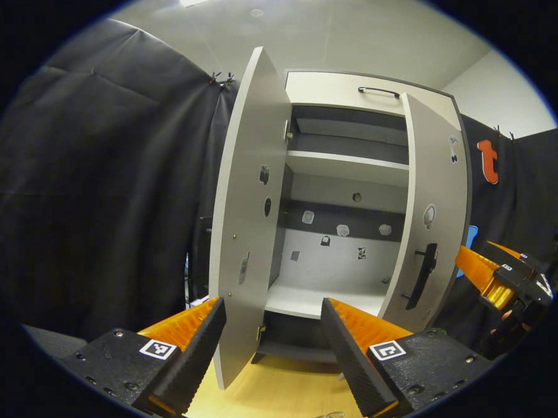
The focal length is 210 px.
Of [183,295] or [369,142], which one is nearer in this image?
[369,142]

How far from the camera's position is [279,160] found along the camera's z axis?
1.346 feet

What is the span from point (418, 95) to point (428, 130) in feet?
1.050

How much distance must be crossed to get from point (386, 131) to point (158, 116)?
2.570 feet

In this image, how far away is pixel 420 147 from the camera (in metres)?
0.236

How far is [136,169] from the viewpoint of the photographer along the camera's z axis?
52.0 centimetres

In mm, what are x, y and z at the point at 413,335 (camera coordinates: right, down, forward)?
(68, 71, 63)

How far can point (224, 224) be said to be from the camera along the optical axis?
0.688ft

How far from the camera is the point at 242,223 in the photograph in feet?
0.854

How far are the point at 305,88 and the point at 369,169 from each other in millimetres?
316

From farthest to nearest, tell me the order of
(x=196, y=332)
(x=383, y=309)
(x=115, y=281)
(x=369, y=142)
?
(x=369, y=142) > (x=115, y=281) > (x=383, y=309) > (x=196, y=332)

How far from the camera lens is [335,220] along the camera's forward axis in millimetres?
687

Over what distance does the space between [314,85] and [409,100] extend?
12.80 inches

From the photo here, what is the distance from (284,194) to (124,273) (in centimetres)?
61.7

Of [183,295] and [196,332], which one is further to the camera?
[183,295]

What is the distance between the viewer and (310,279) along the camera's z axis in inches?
27.56

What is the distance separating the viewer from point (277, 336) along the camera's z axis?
53.3 centimetres

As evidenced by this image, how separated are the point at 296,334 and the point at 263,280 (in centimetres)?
35.7

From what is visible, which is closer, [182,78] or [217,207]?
[217,207]

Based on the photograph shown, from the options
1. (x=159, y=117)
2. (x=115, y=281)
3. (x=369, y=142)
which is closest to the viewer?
(x=115, y=281)

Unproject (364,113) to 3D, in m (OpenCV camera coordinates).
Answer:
(0.238, -0.303, 0.462)

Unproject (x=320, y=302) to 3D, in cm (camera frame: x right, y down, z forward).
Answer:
(12.2, 30.7, 51.4)

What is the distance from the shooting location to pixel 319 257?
2.286ft
